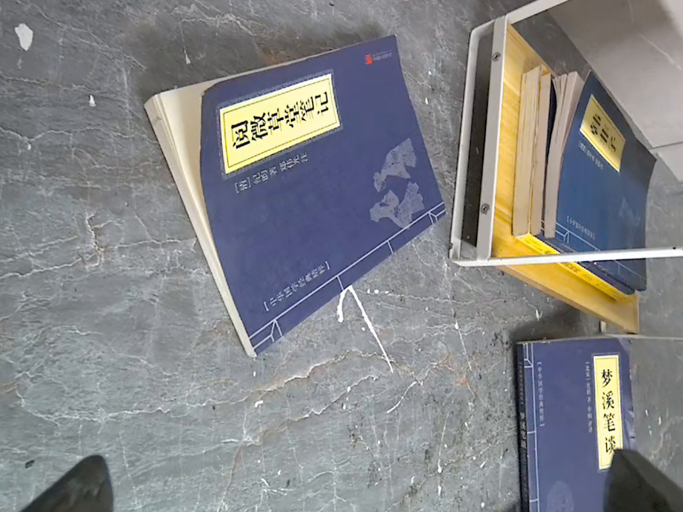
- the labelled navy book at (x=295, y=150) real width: 12.9 centimeters
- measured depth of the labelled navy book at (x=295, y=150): 28.2 centimeters
